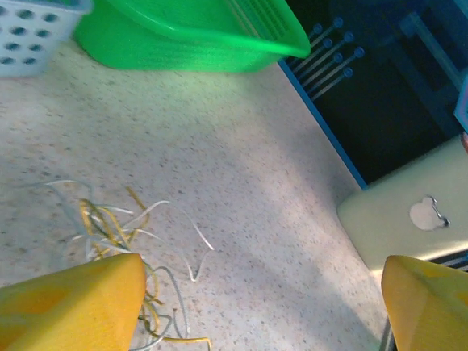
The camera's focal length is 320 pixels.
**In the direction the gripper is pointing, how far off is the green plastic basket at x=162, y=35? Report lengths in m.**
0.223 metres

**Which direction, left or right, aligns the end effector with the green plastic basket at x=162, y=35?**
left

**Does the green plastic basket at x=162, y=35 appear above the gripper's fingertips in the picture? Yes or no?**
yes

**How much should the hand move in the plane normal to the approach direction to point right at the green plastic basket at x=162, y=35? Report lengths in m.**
0.089 metres to the left, 0.043 metres up

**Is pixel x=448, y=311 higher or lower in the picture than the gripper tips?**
lower

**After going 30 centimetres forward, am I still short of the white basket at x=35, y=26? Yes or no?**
no

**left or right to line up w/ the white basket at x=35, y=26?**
left

